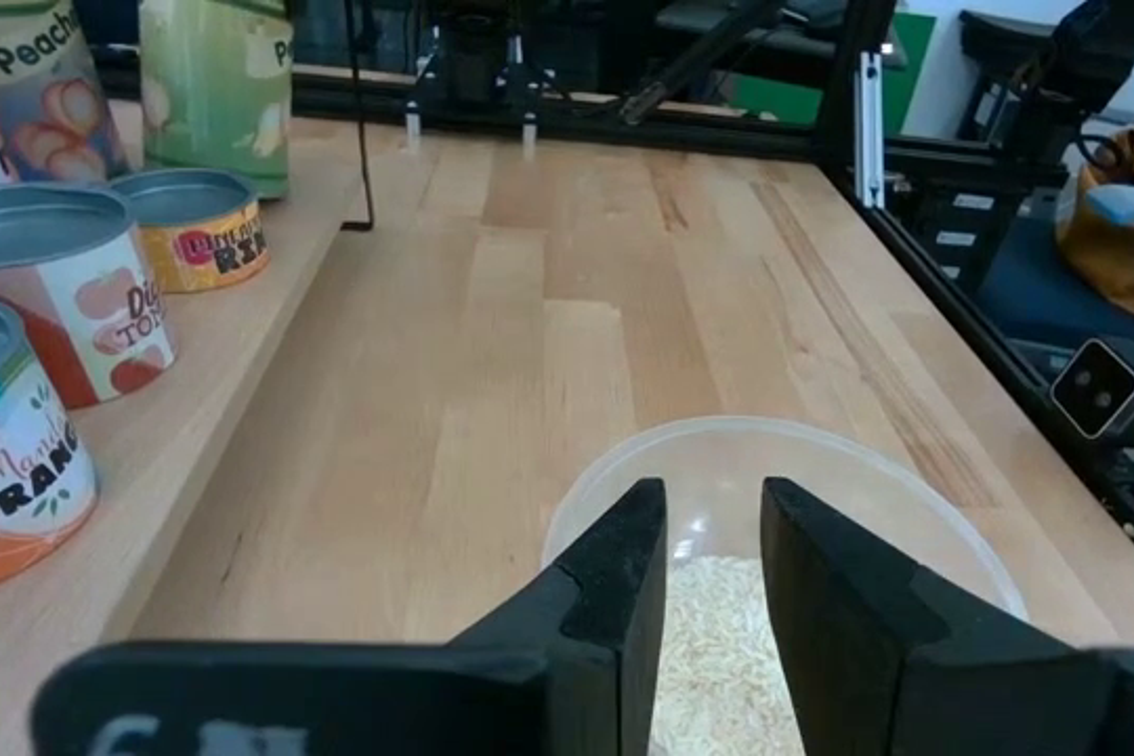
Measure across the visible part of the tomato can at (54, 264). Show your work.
Physical size ≈ 8.1 cm
Endpoints: (25, 185), (104, 400)
Apparent size = √((104 − 25)² + (400 − 185)²) = 229 px
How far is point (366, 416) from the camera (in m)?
0.32
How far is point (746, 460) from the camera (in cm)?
28.0
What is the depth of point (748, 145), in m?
0.70
